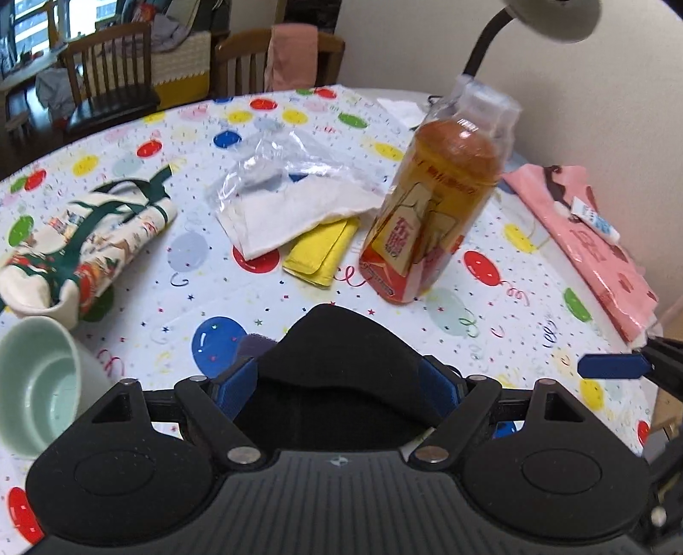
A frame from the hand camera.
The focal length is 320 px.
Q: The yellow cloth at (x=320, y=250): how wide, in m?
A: approx. 0.039 m
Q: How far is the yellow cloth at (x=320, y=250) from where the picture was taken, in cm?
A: approx. 26.1 cm
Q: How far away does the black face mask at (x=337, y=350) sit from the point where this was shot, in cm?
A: approx. 16.1 cm
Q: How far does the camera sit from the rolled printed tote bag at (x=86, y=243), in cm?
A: approx. 21.1 cm
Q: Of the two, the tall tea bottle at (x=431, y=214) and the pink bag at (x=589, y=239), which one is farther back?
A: the pink bag
